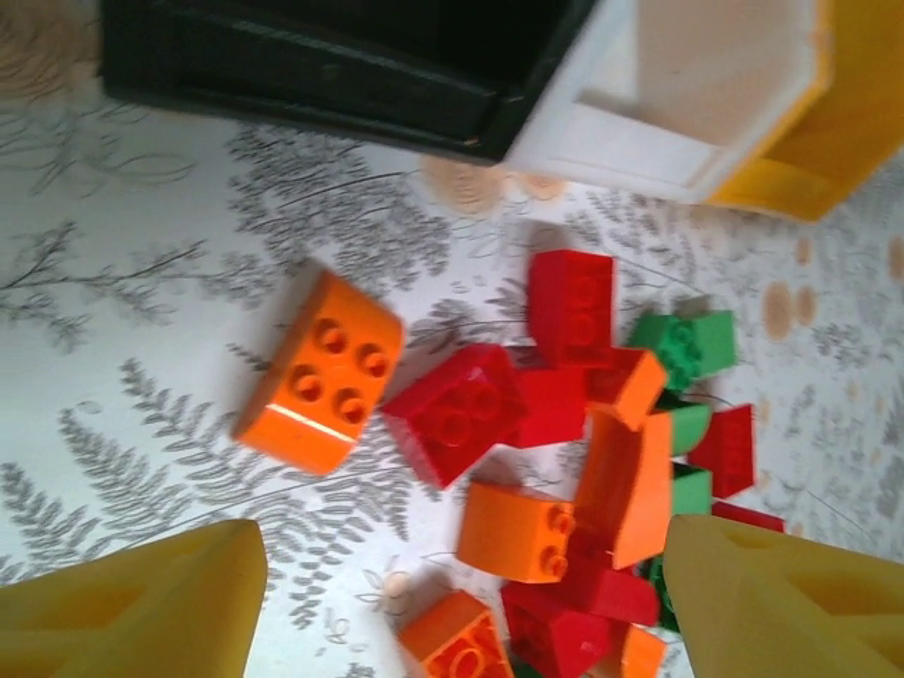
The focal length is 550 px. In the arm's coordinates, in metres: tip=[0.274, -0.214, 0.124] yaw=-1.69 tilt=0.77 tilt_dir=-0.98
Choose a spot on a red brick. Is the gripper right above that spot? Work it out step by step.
Red brick: at (459, 410)
Where the gripper would land: (287, 457)
Offset right in the picture ≈ 0.059 m
Offset up in the picture ≈ 0.011 m
Picture right, in the arm's axes = (cos(yaw), sin(yaw)) = (cos(-1.69), sin(-1.69)) = (-0.119, -0.993)
Picture up, in the arm's axes = (-sin(yaw), cos(yaw)) = (0.993, -0.119)
Move = offset right × picture right + offset up × picture up = 0.059 × (-0.119, -0.993) + 0.011 × (0.993, -0.119) = (0.004, -0.060) m
Goal = tip + move = (0.274, -0.214) + (0.004, -0.060) = (0.278, -0.274) m
Length of the move = √(0.004² + (-0.060)²) = 0.060 m
Lined up (within 0.02 m)? 0.060 ≥ 0.02, so no
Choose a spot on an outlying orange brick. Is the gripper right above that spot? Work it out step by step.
Outlying orange brick: at (318, 373)
Where the gripper would land: (287, 457)
Offset right in the picture ≈ 0.007 m
Offset up in the picture ≈ 0.026 m
Picture right, in the arm's axes = (cos(yaw), sin(yaw)) = (cos(-1.69), sin(-1.69)) = (-0.119, -0.993)
Picture up, in the arm's axes = (-sin(yaw), cos(yaw)) = (0.993, -0.119)
Move = offset right × picture right + offset up × picture up = 0.007 × (-0.119, -0.993) + 0.026 × (0.993, -0.119) = (0.025, -0.010) m
Goal = tip + move = (0.274, -0.214) + (0.025, -0.010) = (0.299, -0.224) m
Length of the move = √(0.025² + (-0.010)²) = 0.027 m
Lined up (within 0.02 m)? 0.027 ≥ 0.02, so no
